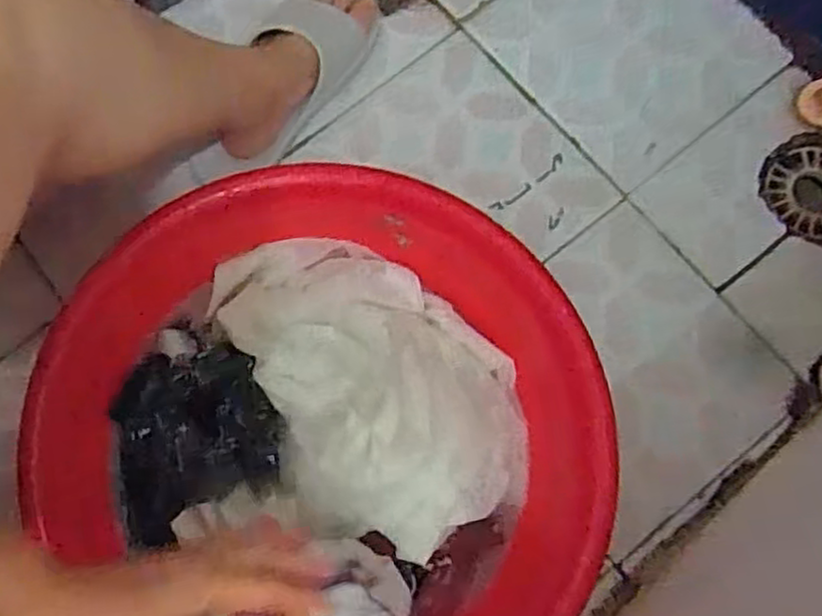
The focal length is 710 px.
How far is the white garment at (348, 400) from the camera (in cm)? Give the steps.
Edges: (273, 241), (423, 565)
True span ≈ 28.9 cm
Span in pixels = √((423 − 273)² + (565 − 241)²) = 357 px
Depth = focal length × true span / span in pixels = 710 × 28.9 / 357 = 57.5 cm
